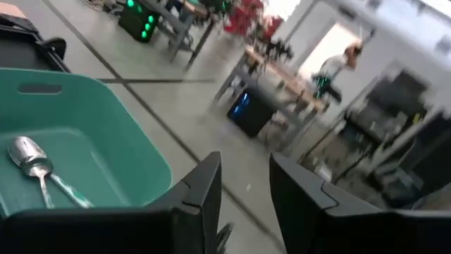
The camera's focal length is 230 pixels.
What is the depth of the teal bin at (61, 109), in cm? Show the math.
Real size ≈ 21.1 cm
Edges: (85, 77), (85, 197)
Size in the image = 197 − 77 = 120 px
Depth = focal length × real size / size in the image = 230 × 21.1 / 120 = 40.4 cm
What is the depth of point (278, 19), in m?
3.69
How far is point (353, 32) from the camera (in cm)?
312.8
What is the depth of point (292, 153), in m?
3.17
